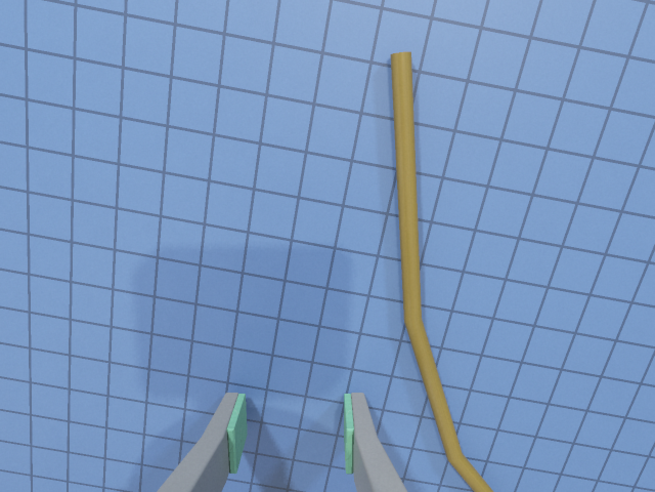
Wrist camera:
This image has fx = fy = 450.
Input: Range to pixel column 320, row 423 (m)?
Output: 0.146
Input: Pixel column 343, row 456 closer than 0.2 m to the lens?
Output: yes
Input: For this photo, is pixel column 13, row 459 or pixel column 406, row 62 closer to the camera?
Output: pixel column 406, row 62
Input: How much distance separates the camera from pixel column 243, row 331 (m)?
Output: 0.137
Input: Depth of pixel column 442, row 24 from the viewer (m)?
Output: 0.111
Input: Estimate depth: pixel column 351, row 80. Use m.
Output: 0.116
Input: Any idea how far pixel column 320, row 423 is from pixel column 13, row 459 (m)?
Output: 0.106
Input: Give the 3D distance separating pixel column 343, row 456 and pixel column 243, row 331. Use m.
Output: 0.055
